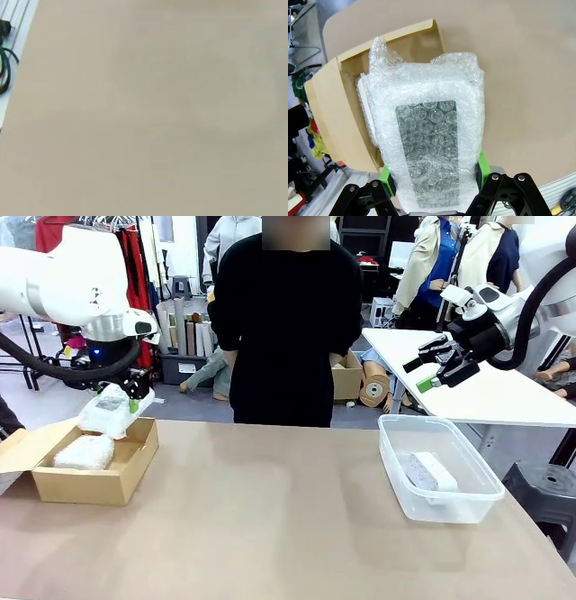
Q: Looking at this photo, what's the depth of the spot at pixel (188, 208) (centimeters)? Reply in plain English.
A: Looking through the camera, the spot at pixel (188, 208) is about 46.7 centimetres away.
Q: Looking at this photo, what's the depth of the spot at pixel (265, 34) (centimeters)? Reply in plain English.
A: Looking through the camera, the spot at pixel (265, 34) is about 59.7 centimetres away.
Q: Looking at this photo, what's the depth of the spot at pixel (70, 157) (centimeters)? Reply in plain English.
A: Looking through the camera, the spot at pixel (70, 157) is about 52.6 centimetres away.
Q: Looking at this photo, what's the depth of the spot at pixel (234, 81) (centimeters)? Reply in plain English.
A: Looking through the camera, the spot at pixel (234, 81) is about 55.6 centimetres away.
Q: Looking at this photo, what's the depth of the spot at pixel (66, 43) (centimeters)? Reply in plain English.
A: Looking through the camera, the spot at pixel (66, 43) is about 63.8 centimetres away.
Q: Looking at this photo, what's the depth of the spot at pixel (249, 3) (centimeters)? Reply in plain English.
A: Looking through the camera, the spot at pixel (249, 3) is about 63.6 centimetres away.
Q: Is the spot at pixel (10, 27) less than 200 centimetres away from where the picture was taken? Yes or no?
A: Yes.
